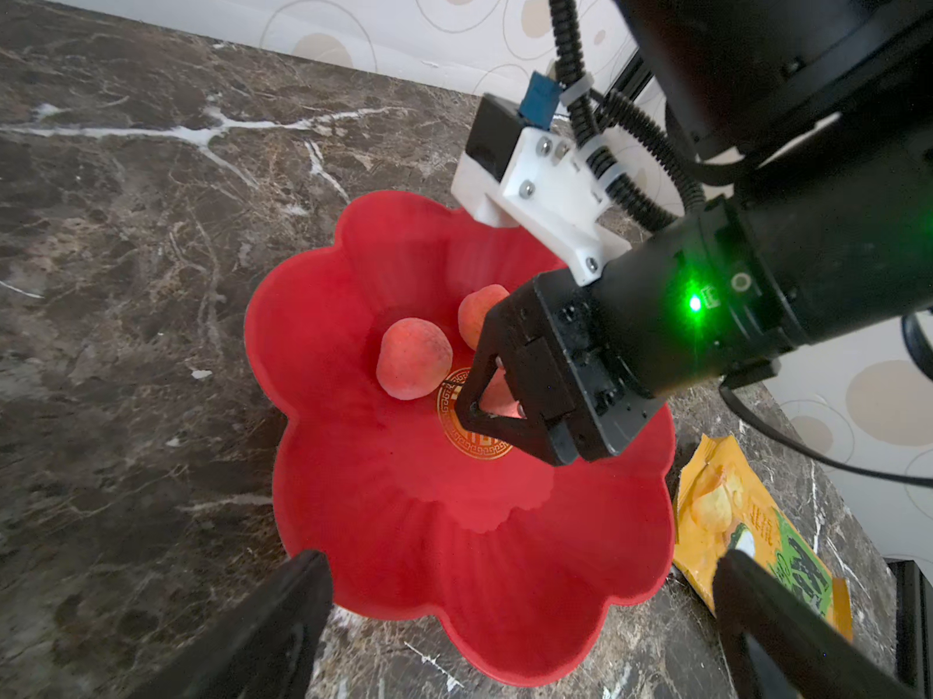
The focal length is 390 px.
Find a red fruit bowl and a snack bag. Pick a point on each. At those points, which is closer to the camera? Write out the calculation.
Red fruit bowl: at (450, 528), depth ≈ 20.7 cm
Snack bag: at (730, 515), depth ≈ 31.0 cm
Comparison: 20.7 < 31.0
Closer to the camera: red fruit bowl
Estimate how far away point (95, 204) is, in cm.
19.3
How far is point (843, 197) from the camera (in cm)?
10.1
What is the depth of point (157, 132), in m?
0.227
